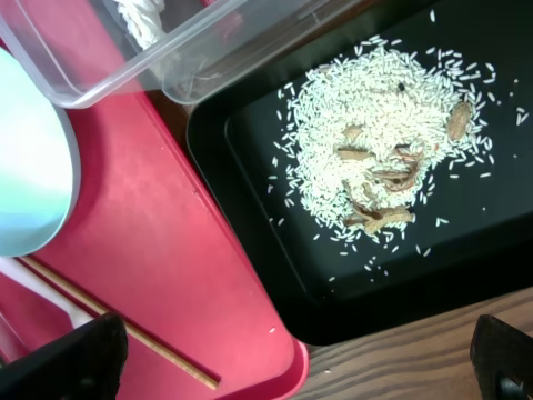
So is the black tray at (510,246) left of the fingers, or right of them? Answer: I'd say right.
What is the distance between the camera and the pale blue plate at (11,146)? Answer: The depth is 0.300 metres.
Compute the lateral displacement of the pale blue plate at (11,146) from the center of the fingertips. Answer: Roughly 0.243 metres left.
